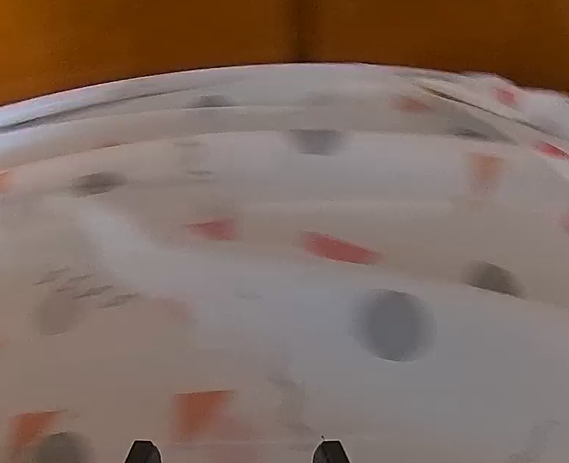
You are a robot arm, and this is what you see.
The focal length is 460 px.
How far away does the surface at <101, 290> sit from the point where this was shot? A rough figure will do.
Roughly 24 centimetres from the viewpoint.
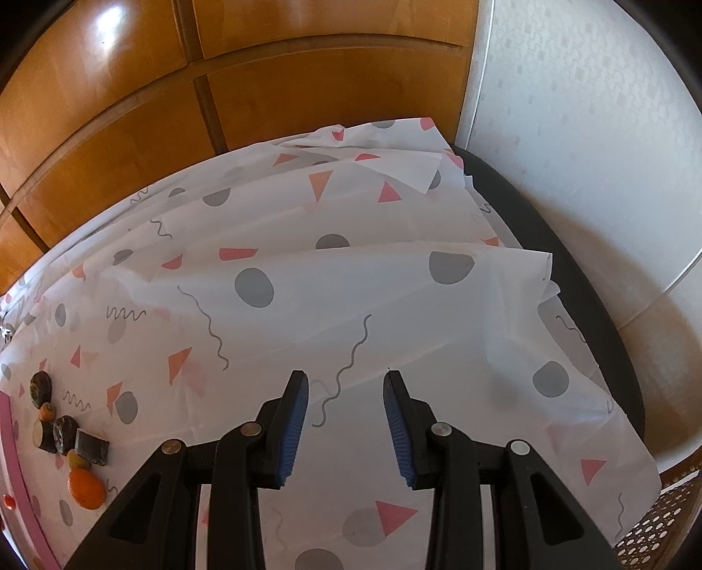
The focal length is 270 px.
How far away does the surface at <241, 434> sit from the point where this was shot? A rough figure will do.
Roughly 7 centimetres from the viewpoint.
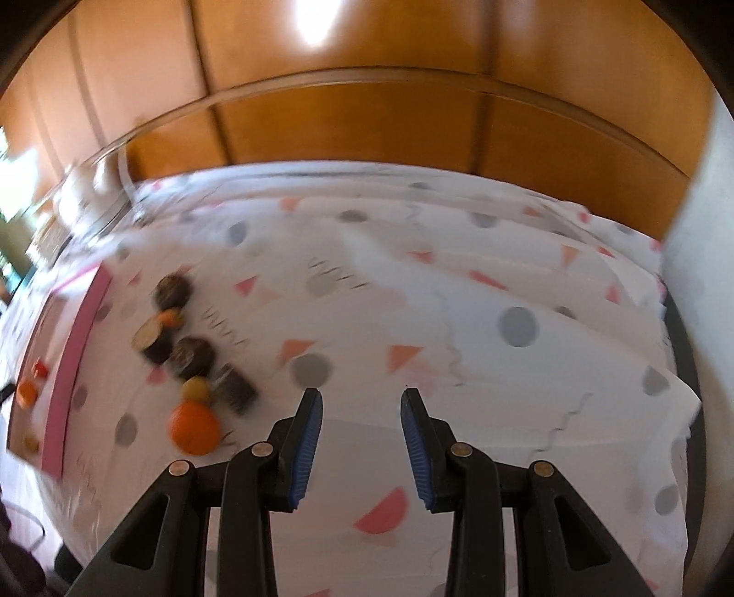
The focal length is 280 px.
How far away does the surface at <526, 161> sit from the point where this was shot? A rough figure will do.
Roughly 28 centimetres from the viewpoint.
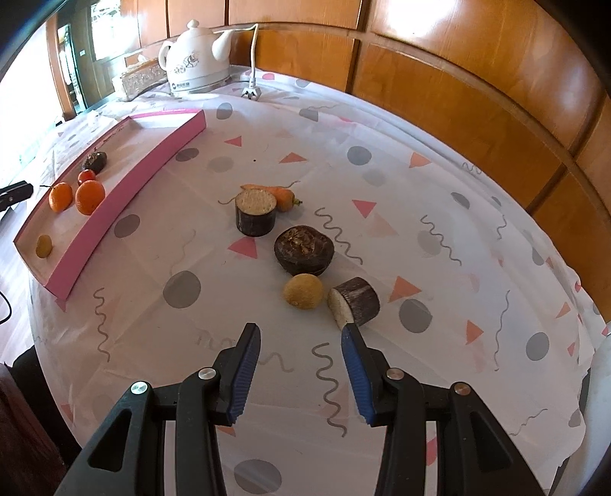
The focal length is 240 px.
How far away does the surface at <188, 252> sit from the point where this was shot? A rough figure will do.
Roughly 18 centimetres from the viewpoint.
